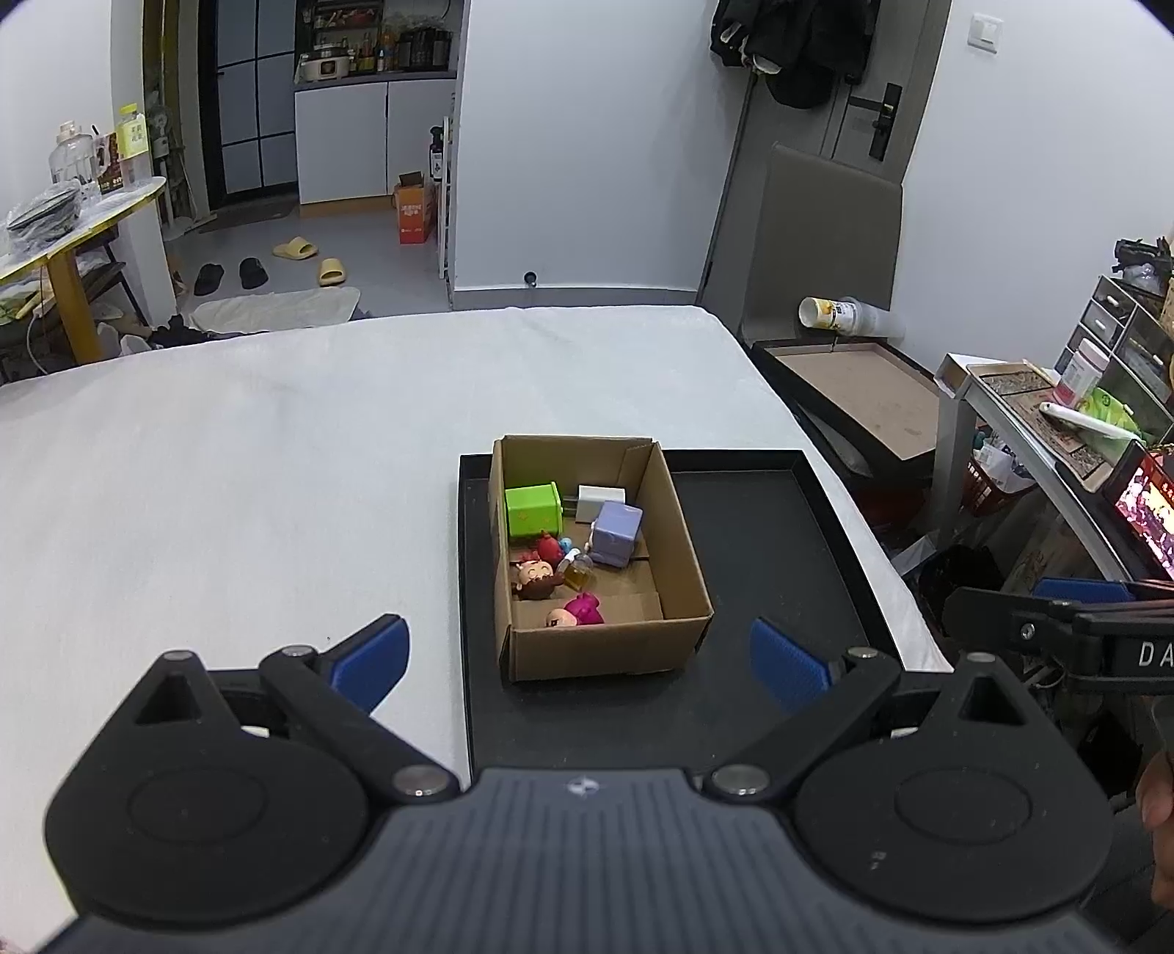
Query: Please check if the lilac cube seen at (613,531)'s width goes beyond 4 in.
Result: nope
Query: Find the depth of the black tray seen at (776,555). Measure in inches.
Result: 22.2 in
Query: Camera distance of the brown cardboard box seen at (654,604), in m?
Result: 0.490 m
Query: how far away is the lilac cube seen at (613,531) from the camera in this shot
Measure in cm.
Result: 48.3 cm
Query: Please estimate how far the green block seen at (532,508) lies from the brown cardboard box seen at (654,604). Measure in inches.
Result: 5.5 in
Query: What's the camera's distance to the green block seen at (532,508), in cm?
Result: 48.6 cm
